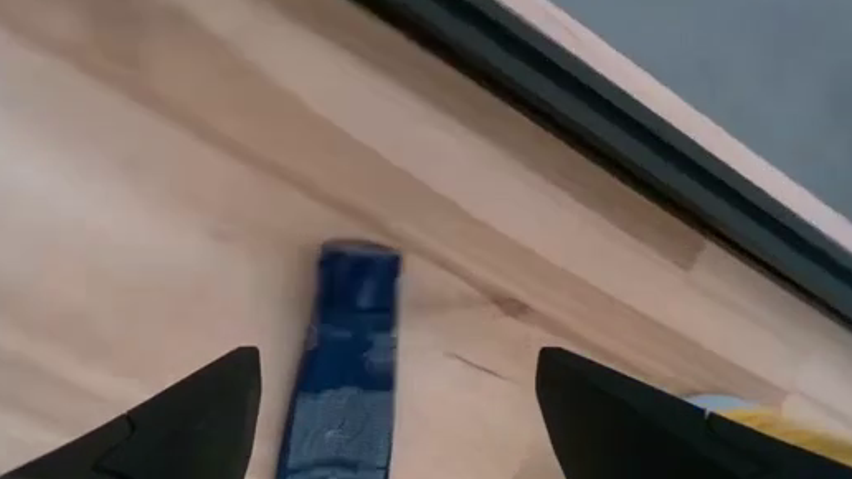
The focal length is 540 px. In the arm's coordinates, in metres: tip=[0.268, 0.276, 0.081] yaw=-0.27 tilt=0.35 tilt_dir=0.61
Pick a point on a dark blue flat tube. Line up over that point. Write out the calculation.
Dark blue flat tube: at (342, 374)
Where the gripper would land: (340, 325)
Error right in the picture ~ 0.002 m
Error up in the picture ~ -0.018 m
Picture right, in the arm's axes = (cos(yaw), sin(yaw)) = (cos(-0.27), sin(-0.27)) = (0.964, -0.267)
Picture up, in the arm's axes = (-sin(yaw), cos(yaw)) = (0.267, 0.964)
Move = error right * picture right + error up * picture up = 0.002 * (0.964, -0.267) + (-0.018) * (0.267, 0.964) = (-0.003, -0.018) m
New position = tip + move = (0.268, 0.276) + (-0.003, -0.018) = (0.265, 0.258) m
Distance to move = sqrt((-0.003)**2 + (-0.018)**2) = 0.018 m
Lined up already (within 0.02 m)? 0.018 < 0.02, so yes
